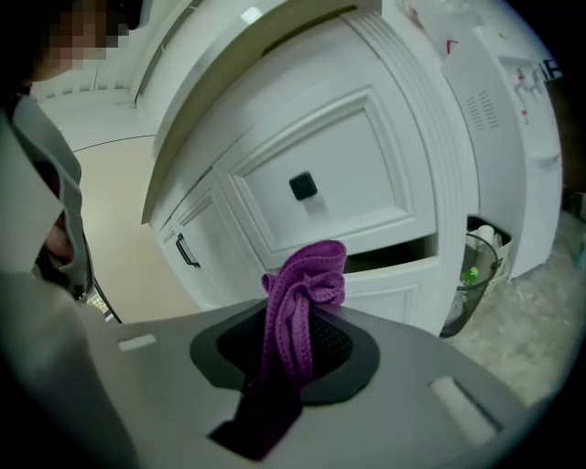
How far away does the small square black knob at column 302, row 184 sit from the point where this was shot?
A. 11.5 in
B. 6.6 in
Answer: B. 6.6 in
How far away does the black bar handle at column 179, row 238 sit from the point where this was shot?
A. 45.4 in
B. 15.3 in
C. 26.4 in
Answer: B. 15.3 in
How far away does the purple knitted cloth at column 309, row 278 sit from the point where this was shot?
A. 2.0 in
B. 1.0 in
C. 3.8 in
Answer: C. 3.8 in
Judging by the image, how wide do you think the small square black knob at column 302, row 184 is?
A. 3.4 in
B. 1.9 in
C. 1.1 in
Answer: C. 1.1 in
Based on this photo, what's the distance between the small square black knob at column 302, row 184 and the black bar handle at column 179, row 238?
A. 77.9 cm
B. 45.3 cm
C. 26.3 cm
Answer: B. 45.3 cm
